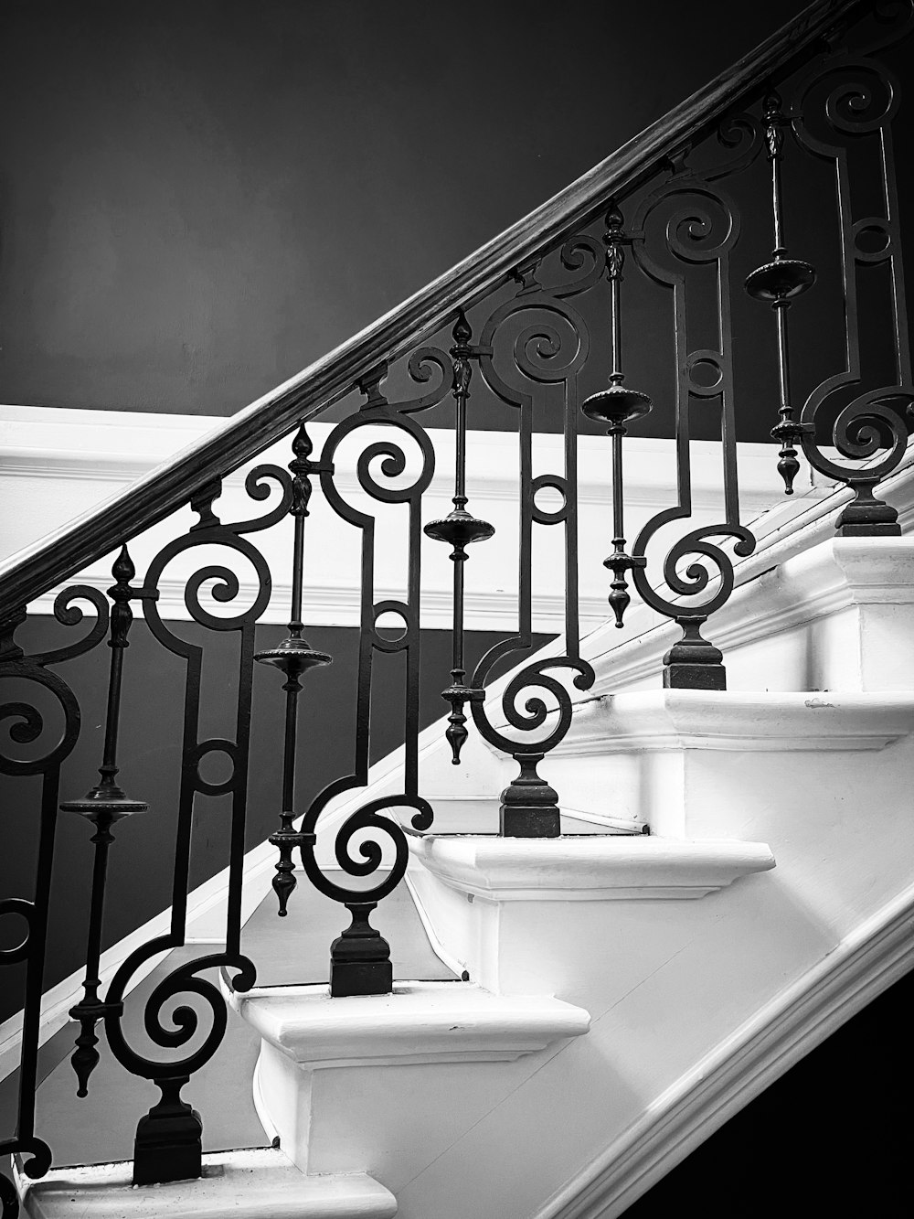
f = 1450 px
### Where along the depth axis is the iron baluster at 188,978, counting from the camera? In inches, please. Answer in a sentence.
The iron baluster at 188,978 lies at roughly 67.2 in from the camera.

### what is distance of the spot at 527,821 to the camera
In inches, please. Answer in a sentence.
The z-distance from the camera to the spot at 527,821 is 70.5 in.

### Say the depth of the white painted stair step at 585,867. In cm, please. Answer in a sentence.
The camera is separated from the white painted stair step at 585,867 by 167.0 cm.

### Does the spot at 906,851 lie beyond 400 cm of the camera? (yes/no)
no

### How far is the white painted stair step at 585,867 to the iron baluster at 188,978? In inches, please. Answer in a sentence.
The distance from the white painted stair step at 585,867 to the iron baluster at 188,978 is 19.1 in.

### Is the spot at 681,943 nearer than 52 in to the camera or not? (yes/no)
no

